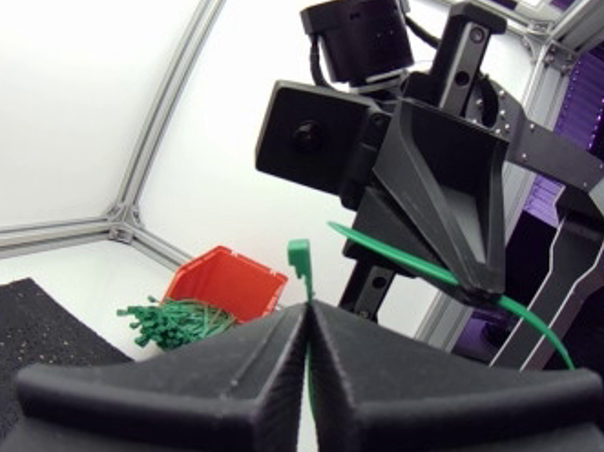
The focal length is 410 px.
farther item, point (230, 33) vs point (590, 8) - point (230, 33)
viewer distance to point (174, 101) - 86 cm
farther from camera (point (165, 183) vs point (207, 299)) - point (165, 183)
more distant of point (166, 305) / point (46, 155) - point (46, 155)
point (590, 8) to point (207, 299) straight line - 85 cm
